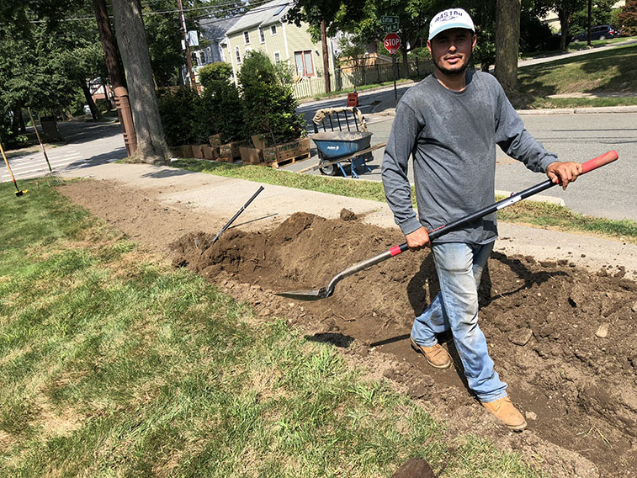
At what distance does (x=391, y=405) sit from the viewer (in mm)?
2727

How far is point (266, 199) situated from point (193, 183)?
127 inches

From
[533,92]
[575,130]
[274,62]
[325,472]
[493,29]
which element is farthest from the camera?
[274,62]

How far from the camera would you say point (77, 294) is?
4777 mm

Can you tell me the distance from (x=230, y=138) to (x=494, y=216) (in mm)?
11801

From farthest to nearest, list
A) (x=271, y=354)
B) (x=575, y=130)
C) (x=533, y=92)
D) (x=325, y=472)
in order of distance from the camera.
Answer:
(x=533, y=92)
(x=575, y=130)
(x=271, y=354)
(x=325, y=472)

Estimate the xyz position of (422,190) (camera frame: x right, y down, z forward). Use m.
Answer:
(0.61, -0.29, 2.63)

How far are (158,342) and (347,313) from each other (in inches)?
63.3

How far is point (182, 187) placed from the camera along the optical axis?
988 cm

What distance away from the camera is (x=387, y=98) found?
24422 millimetres

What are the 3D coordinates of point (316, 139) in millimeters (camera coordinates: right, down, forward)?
(-36, -2161, 9648)

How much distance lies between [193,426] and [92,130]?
38660 mm

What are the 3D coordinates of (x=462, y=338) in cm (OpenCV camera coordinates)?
(84, 58, 260)

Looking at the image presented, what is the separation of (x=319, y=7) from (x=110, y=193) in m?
12.7

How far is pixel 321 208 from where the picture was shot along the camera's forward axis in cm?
670

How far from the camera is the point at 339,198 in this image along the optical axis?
7.20 meters

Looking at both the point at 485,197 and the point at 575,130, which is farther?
the point at 575,130

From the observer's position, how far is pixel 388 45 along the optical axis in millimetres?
16750

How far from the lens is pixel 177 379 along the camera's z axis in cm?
317

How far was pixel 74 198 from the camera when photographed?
10.2 metres

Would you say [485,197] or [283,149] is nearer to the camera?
[485,197]

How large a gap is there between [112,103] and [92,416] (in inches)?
2632

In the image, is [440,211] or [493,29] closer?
[440,211]
